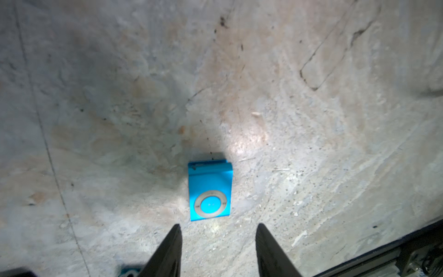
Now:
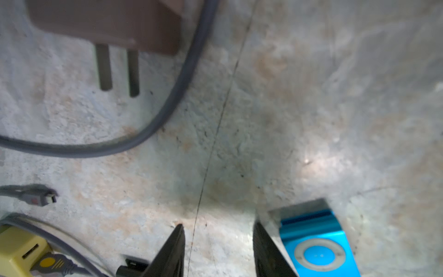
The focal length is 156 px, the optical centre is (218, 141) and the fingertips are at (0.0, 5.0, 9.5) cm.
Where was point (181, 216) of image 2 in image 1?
[36, 185]
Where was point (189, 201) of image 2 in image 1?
[37, 161]
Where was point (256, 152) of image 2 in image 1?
[82, 78]
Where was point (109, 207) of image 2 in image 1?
out of view
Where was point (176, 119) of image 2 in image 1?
out of view
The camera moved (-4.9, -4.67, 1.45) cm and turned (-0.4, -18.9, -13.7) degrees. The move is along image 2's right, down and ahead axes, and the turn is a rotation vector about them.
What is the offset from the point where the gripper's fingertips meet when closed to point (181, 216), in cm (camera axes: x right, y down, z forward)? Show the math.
Match in image 1: (36, 185)
Lens distortion: small
Corrected for the turn = (36, 185) rotated by (0.4, 18.9, 13.7) degrees = (123, 145)
Parallax in y = 145 - 216 = -71 px
Pixels from centre = 145 - 141 = 4 px
Depth = (focal length · move down - pixels from centre · move ahead) / parallax = (156 · (-4.67) - 4 · 1.45) / (-71) = (-728.52 - 5.8) / (-71) = -734.32 / (-71) = 10.3 cm
Right of the camera ≈ -2.5 cm
Down from the camera ≈ 4.7 cm
From the fingertips = (right, down, depth) - fingertips = (-2.5, 4.7, 10.3) - (0.0, 5.0, 9.5) = (-2.5, -0.3, 0.8) cm
Is that point where the fingertips would close? maybe
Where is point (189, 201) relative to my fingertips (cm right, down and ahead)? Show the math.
Match in image 1: (37, 161)
Lens distortion: small
Corrected for the turn = (37, 161) rotated by (0.4, 18.9, 13.7) degrees = (127, 128)
Parallax in y = 128 - 201 = -73 px
Pixels from centre = 128 - 141 = -13 px
Depth = (focal length · move down - pixels from centre · move ahead) / parallax = (156 · (-4.67) - (-13) · 1.45) / (-73) = (-728.52 - (-18.85)) / (-73) = -709.67 / (-73) = 9.7 cm
Right of the camera ≈ -1.8 cm
Down from the camera ≈ 3.5 cm
From the fingertips = (right, down, depth) - fingertips = (-1.8, 3.5, 9.7) - (0.0, 5.0, 9.5) = (-1.8, -1.5, 0.2) cm
Is that point where the fingertips would close? maybe
